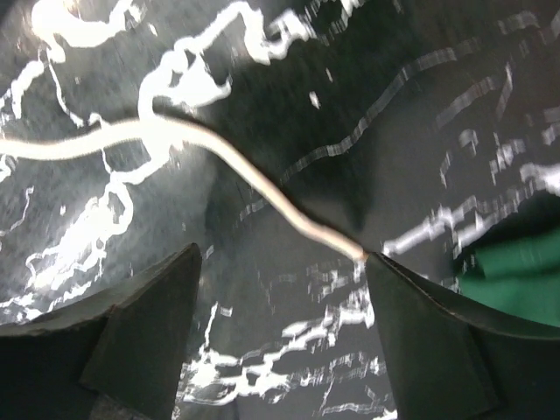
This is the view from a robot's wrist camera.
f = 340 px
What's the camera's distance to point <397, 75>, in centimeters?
12.5 cm

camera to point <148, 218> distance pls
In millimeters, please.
159 mm

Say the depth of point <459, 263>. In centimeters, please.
17.0 cm

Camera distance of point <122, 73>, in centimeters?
12.6 cm

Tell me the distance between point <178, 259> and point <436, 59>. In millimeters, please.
119 mm

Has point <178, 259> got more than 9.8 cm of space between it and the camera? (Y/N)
Y

